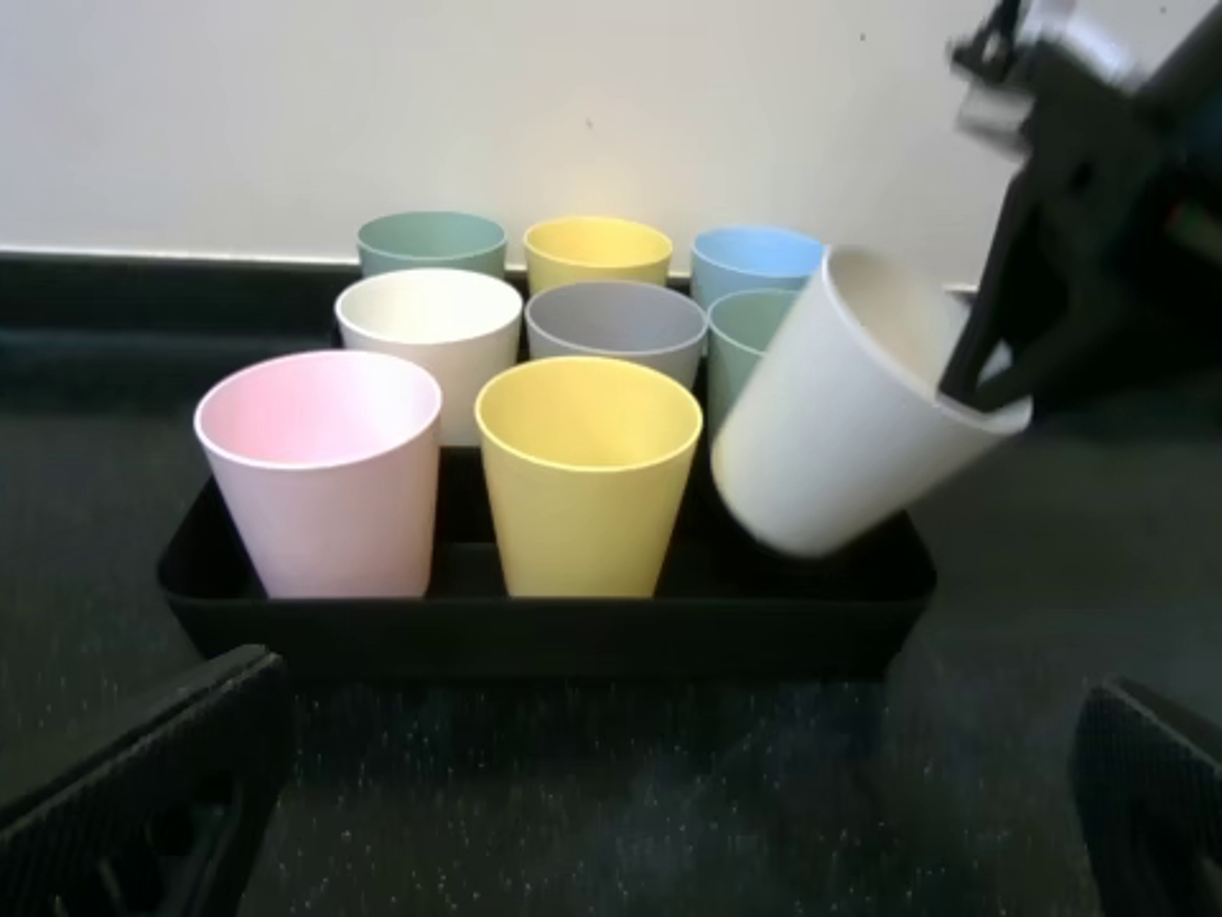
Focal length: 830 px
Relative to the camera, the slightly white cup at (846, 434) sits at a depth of 9.4in.
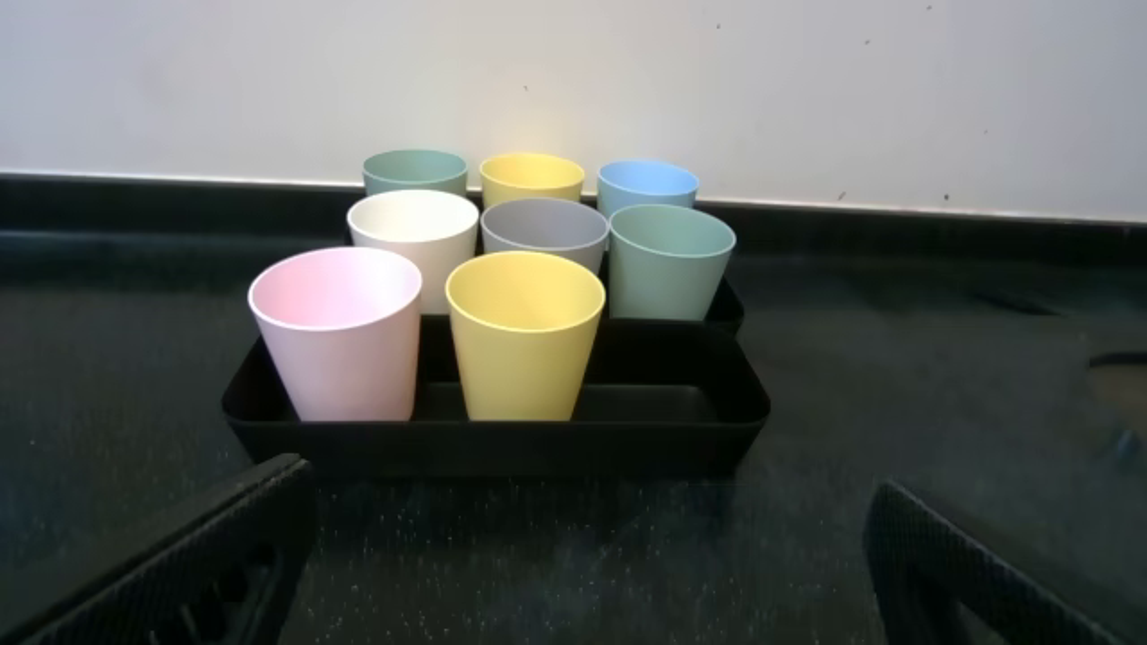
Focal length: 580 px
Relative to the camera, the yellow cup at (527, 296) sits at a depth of 12.1in.
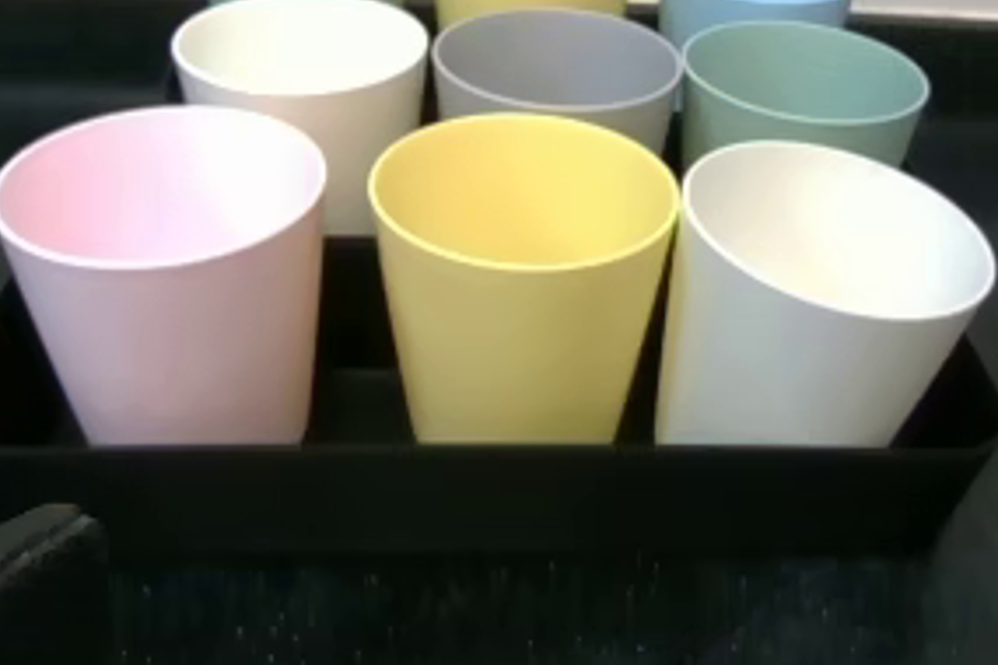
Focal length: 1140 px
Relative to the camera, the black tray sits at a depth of 10.5in.
